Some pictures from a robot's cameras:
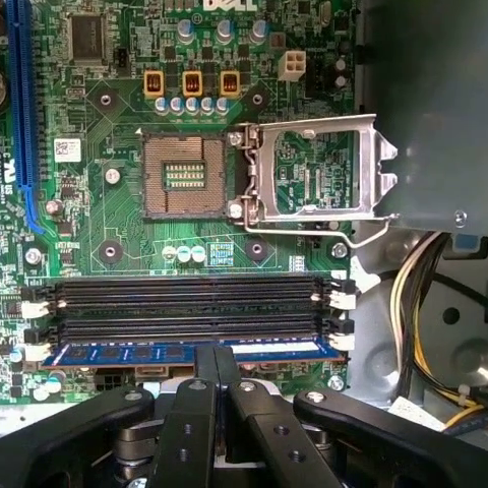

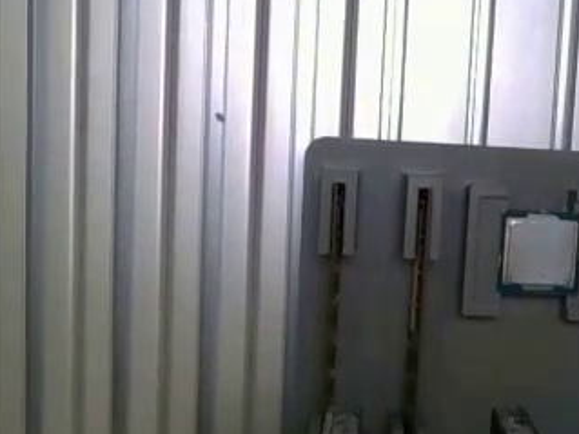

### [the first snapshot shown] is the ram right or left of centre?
Left.

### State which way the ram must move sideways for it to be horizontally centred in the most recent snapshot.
Left.

